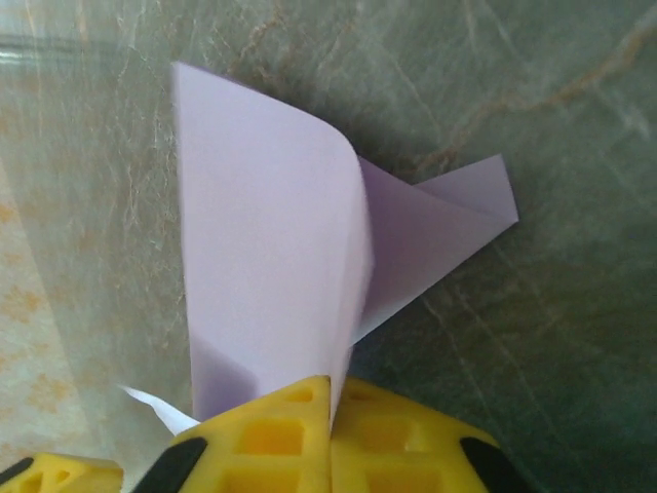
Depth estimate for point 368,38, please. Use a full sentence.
In camera coordinates, point 368,38 has a depth of 2.9 inches.
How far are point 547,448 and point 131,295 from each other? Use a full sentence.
Taking depth into account, point 547,448 and point 131,295 are 9.0 inches apart.
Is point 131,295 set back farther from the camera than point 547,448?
yep
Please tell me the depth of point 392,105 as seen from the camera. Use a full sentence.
The distance between the lens and point 392,105 is 2.9 inches.
